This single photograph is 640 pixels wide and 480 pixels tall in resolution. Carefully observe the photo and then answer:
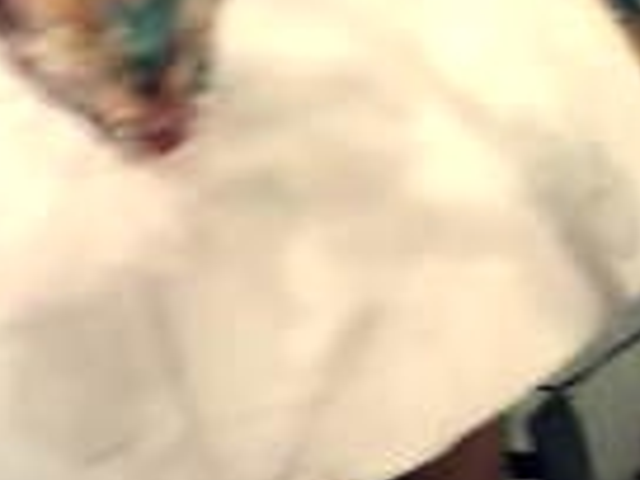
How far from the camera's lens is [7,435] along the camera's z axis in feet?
0.507

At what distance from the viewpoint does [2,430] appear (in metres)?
0.154

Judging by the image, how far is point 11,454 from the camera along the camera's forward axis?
0.501ft

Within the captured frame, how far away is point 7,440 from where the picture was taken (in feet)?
0.506

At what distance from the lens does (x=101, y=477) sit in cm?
16.4
